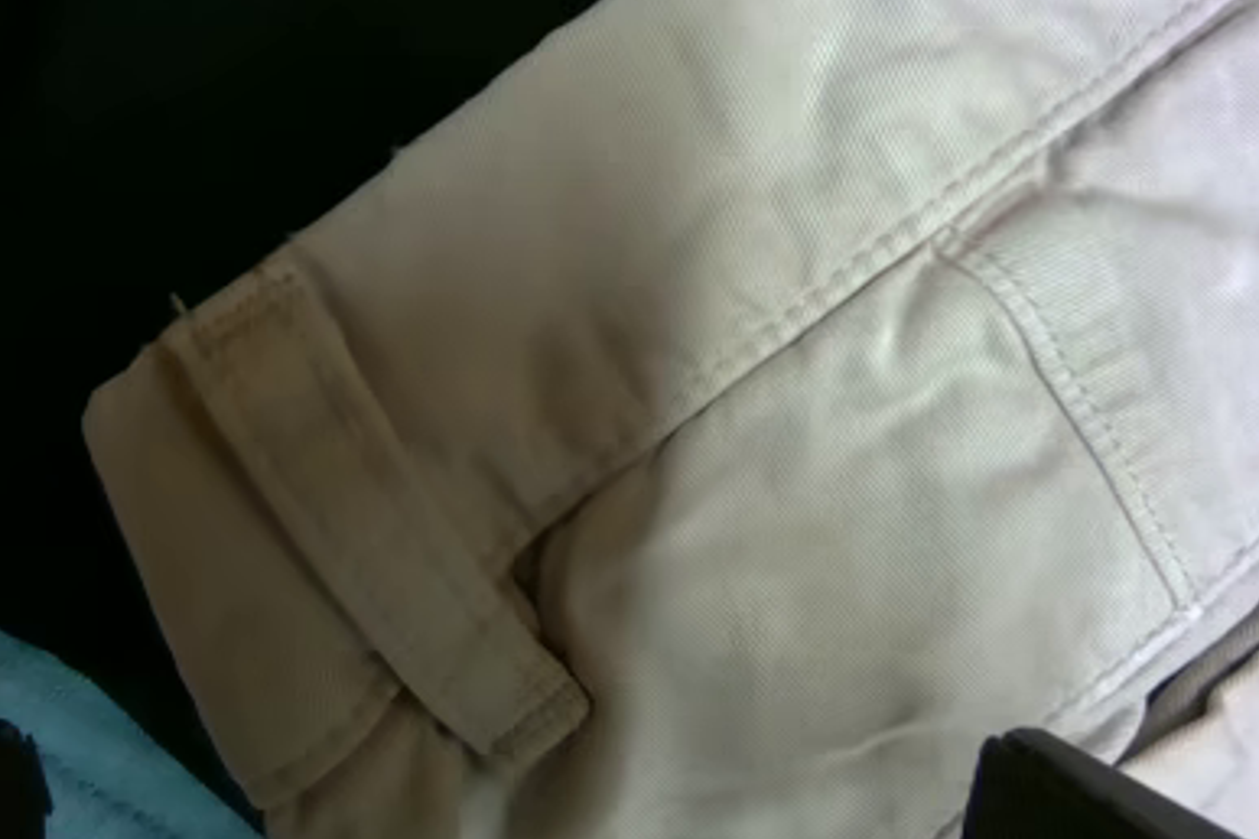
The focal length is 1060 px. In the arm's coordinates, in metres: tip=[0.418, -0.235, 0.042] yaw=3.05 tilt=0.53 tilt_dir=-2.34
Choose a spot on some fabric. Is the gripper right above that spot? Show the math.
Fabric: at (821, 385)
Where the gripper would land: (476, 756)
Gap right in the image ≈ 0.034 m
Gap up in the image ≈ 0.036 m
Image right, in the arm's axes = (cos(yaw), sin(yaw)) = (cos(3.05), sin(3.05)) = (-0.996, 0.091)
Image up, in the arm's axes = (-sin(yaw), cos(yaw)) = (-0.091, -0.996)
Move = gap right × image right + gap up × image up = 0.034 × (-0.996, 0.091) + 0.036 × (-0.091, -0.996) = (-0.037, -0.033) m
Target = tip + move = (0.418, -0.235) + (-0.037, -0.033) = (0.381, -0.268) m
Length of the move = √((-0.037)² + (-0.033)²) = 0.050 m
Lined up (within 0.02 m)? 0.050 ≥ 0.02, so no
